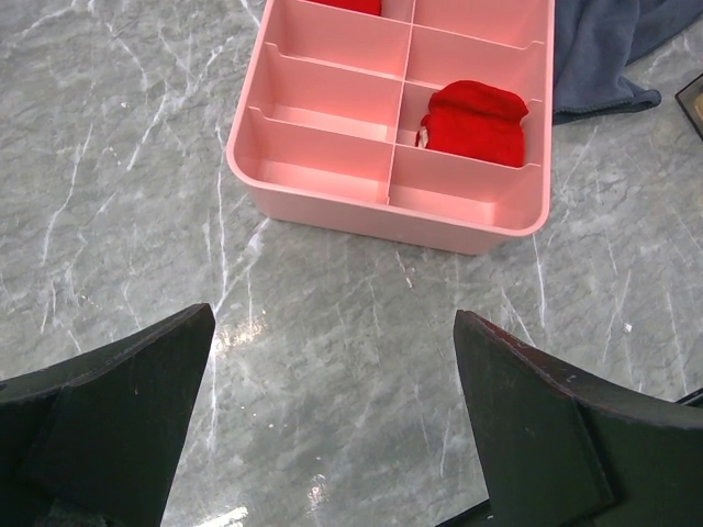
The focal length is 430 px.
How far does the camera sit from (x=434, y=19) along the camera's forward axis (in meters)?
0.424

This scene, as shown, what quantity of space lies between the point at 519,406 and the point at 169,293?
0.318 meters

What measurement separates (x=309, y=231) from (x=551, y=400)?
0.314 m

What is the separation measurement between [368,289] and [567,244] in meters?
0.195

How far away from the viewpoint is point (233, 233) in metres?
0.369

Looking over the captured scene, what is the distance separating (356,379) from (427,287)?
10.0 centimetres

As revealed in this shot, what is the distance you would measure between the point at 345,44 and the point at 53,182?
0.285 meters

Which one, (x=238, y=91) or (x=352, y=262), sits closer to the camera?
(x=352, y=262)

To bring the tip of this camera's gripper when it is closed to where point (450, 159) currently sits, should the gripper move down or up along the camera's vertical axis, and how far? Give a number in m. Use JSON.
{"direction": "up", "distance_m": 0.102}

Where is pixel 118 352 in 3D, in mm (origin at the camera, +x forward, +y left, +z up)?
(98, 53, -20)

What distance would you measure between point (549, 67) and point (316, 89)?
0.194 meters

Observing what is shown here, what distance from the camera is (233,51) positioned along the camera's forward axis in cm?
41.8

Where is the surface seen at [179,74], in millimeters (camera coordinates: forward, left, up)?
(405, 162, 183)

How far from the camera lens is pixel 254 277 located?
1.186 feet

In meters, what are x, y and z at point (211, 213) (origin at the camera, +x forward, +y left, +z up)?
(0.372, 0.120, 0.046)

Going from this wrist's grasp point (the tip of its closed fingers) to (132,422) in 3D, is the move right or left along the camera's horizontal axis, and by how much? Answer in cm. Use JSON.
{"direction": "left", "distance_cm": 4.3}

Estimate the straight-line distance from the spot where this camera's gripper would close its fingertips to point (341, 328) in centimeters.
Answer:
21.2

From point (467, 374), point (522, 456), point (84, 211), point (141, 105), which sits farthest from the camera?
point (141, 105)

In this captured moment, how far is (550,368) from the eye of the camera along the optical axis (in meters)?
0.092

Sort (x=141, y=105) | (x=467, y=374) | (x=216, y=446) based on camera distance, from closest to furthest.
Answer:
1. (x=467, y=374)
2. (x=216, y=446)
3. (x=141, y=105)

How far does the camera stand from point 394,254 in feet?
1.247

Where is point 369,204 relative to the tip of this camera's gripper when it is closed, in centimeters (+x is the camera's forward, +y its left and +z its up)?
(15.0, -2.0, 6.0)

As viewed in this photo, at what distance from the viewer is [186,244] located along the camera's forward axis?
1.190ft

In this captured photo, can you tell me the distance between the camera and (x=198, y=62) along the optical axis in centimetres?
41.0

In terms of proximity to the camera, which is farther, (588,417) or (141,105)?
(141,105)

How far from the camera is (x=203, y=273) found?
35.8cm
